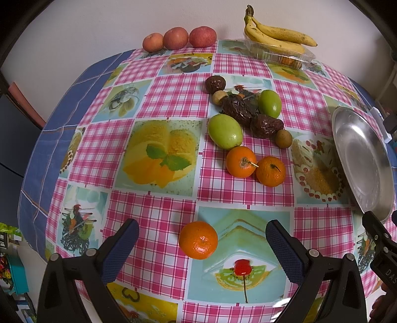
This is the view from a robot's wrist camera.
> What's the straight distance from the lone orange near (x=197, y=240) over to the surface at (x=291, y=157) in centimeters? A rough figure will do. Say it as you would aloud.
Sixteen centimetres.
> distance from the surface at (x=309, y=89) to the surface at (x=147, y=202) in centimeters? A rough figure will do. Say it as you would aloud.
Thirty-eight centimetres.
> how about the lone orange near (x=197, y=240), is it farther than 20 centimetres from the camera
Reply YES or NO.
NO.
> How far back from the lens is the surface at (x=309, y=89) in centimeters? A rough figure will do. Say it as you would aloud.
Twenty-three centimetres.
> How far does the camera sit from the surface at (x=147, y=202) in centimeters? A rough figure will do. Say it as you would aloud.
Eighteen centimetres.
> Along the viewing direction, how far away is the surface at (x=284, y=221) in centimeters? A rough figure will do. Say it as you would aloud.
Sixteen centimetres.
